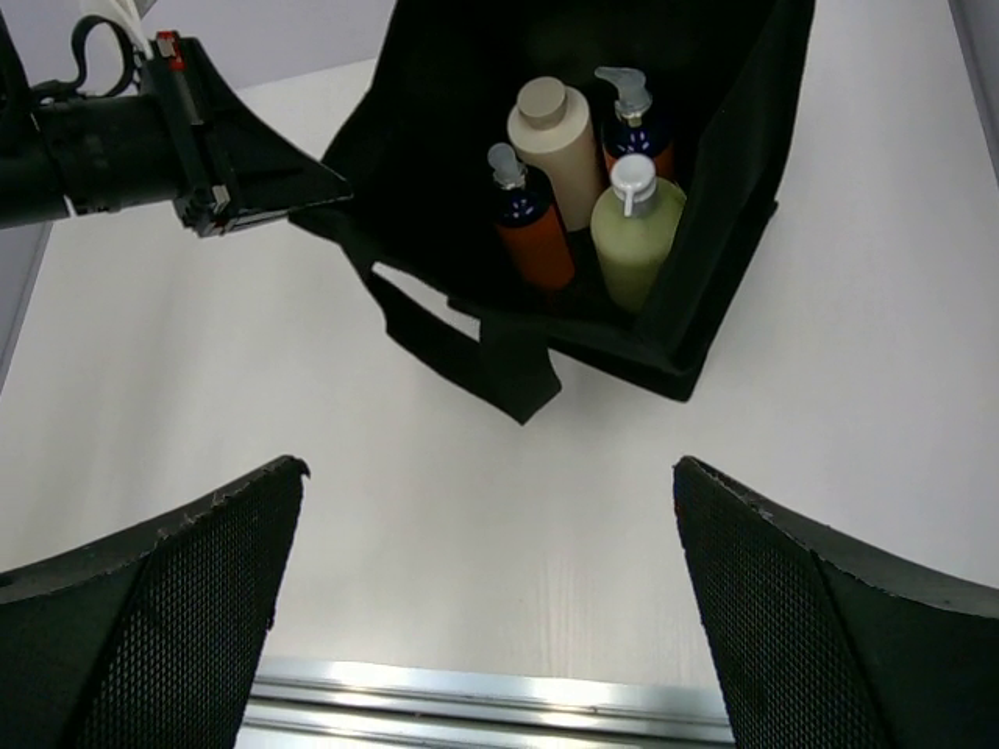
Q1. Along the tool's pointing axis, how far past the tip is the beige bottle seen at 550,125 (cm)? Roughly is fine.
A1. 39

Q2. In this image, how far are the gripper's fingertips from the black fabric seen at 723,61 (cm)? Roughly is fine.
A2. 36

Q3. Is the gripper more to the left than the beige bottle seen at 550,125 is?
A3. yes

